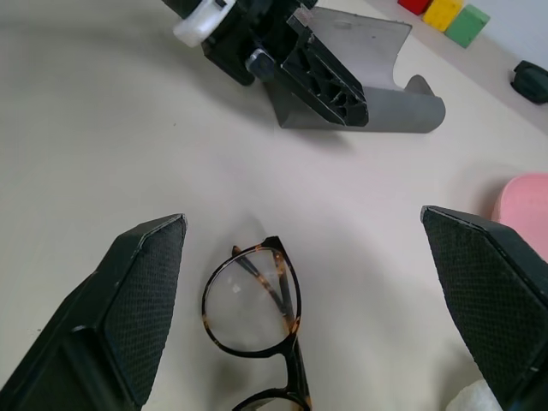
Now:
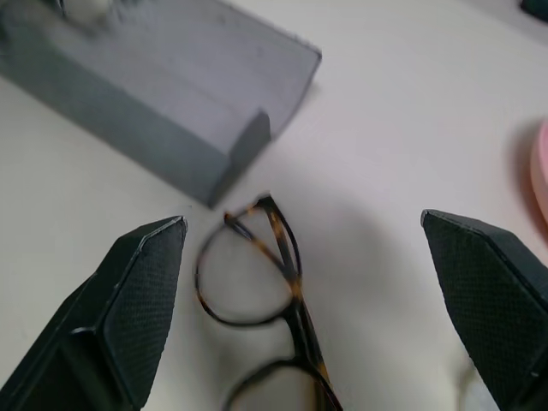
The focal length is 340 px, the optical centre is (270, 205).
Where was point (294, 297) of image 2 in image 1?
[291, 335]
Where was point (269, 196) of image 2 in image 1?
[275, 236]
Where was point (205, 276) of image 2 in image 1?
[211, 305]
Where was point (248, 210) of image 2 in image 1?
[255, 247]
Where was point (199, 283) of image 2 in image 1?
[205, 310]
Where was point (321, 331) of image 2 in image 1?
[312, 368]
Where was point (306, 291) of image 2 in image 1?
[301, 328]
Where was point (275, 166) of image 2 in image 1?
[282, 208]
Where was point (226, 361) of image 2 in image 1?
[224, 387]
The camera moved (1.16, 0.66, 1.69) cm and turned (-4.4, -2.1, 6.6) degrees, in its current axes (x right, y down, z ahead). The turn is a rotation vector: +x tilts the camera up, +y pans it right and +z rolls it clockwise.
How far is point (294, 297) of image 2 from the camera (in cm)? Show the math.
In image 1: (291, 335)
Lens distortion: small
Without the rotation = (291, 335) rotated by (4.4, 2.1, -6.6) degrees = (316, 302)
Disparity in x = 316 − 294 = 22 px
Pixels from centre = 316 − 270 = 46 px
Depth = (focal length × move right − pixels from centre × move ahead) ÷ disparity = (340 × 1.16 − 46 × 1.69) ÷ 22 = (394.4 − 77.74) ÷ 22 = 316.66 ÷ 22 = 14.4 cm
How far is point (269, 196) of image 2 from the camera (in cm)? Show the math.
In image 1: (275, 236)
Lens distortion: small
Without the rotation = (275, 236) rotated by (4.4, 2.1, -6.6) degrees = (289, 208)
Disparity in x = 289 − 269 = 20 px
Pixels from centre = 289 − 270 = 19 px
Depth = (focal length × move right − pixels from centre × move ahead) ÷ disparity = (340 × 1.16 − 19 × 1.69) ÷ 20 = (394.4 − 32.11) ÷ 20 = 362.29 ÷ 20 = 18.1 cm
